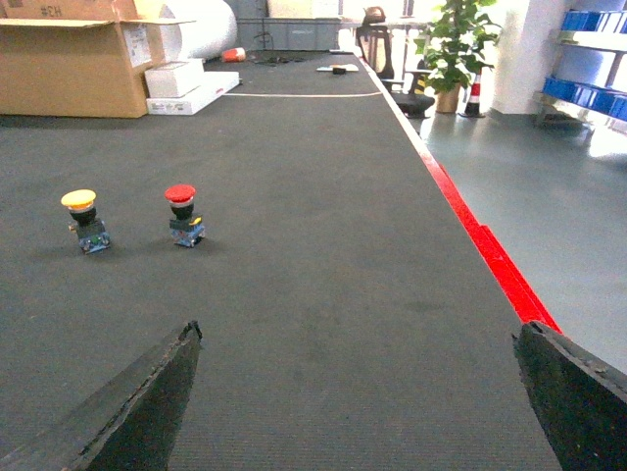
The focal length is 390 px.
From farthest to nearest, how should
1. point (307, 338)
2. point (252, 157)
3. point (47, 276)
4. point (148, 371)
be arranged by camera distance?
point (252, 157), point (47, 276), point (307, 338), point (148, 371)

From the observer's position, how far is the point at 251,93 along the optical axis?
4.837ft

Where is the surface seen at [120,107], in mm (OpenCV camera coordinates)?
(-576, -391, 1128)

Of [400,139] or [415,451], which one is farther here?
[400,139]

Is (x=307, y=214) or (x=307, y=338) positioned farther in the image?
(x=307, y=214)

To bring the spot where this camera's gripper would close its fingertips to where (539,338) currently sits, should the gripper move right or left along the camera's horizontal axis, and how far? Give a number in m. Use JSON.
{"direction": "right", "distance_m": 0.042}

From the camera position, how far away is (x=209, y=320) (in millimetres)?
418

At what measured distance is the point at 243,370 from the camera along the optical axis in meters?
0.363

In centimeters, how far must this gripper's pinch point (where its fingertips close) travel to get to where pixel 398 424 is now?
25.8

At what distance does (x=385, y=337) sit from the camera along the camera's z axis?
403mm

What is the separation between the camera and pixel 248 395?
34.1cm

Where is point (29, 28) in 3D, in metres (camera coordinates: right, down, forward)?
(-0.761, -0.560, 1.028)

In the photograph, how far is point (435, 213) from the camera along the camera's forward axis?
0.658 m

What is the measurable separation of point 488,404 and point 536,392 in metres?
0.281

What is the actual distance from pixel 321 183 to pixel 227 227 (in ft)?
0.777

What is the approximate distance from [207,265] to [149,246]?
10.0 centimetres

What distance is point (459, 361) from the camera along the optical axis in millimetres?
377

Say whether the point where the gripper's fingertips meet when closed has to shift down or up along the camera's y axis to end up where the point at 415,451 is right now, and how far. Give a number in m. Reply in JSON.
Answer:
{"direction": "down", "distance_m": 0.137}

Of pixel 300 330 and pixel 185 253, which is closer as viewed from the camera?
pixel 300 330

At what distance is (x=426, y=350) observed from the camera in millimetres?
388

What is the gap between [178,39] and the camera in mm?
1661

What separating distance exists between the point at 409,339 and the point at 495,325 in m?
0.098

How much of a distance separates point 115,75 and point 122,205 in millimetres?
632

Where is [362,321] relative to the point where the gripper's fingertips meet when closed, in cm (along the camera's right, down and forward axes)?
(3.5, 6.0, 32.0)

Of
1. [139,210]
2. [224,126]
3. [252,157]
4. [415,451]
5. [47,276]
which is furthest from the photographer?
[224,126]

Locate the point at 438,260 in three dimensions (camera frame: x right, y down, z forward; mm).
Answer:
(157, 23, 530)

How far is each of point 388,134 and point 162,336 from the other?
32.09 inches
